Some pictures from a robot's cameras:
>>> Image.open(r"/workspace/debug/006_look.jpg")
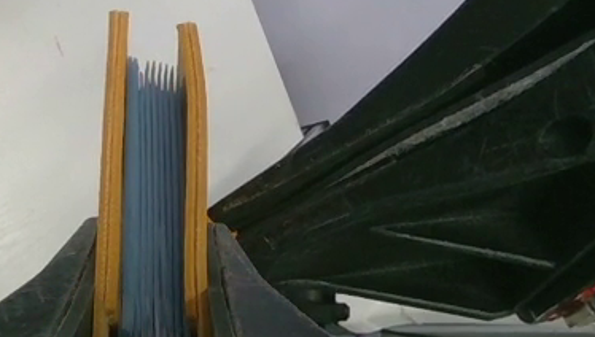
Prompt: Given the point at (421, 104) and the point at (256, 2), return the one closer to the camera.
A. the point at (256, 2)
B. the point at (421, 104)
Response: B.

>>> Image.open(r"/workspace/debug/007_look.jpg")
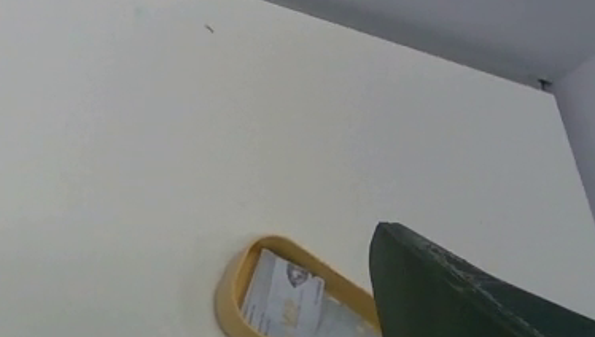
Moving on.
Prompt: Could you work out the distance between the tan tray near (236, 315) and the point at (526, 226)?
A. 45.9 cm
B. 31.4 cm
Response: A.

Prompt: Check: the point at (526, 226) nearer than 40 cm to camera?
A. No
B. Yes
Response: A.

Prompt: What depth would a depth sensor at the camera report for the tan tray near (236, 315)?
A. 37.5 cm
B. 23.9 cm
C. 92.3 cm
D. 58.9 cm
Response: D.

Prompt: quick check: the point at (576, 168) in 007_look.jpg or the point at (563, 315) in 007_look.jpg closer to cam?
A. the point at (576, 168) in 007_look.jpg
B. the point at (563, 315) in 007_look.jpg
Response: B.

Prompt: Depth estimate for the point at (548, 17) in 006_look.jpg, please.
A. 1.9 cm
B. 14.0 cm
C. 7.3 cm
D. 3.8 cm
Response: B.

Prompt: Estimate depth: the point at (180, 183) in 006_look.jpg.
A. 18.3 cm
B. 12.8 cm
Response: B.

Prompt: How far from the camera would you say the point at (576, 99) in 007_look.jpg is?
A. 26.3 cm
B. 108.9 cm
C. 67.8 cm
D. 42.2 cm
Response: B.

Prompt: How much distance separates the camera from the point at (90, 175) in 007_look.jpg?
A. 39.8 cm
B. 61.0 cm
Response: B.

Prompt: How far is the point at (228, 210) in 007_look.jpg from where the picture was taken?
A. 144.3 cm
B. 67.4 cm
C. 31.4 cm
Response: B.

